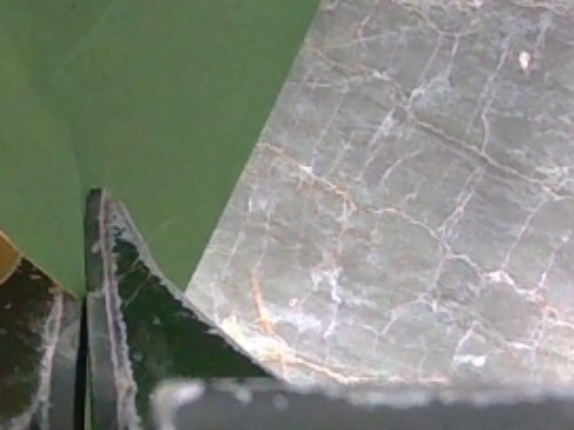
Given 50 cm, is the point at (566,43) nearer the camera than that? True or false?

true

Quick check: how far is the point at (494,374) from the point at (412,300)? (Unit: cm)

3.2 cm

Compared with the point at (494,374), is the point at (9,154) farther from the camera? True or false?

false

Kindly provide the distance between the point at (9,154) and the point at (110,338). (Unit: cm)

4.2 cm

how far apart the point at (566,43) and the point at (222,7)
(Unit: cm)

14.7 cm

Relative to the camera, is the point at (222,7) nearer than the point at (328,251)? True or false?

true

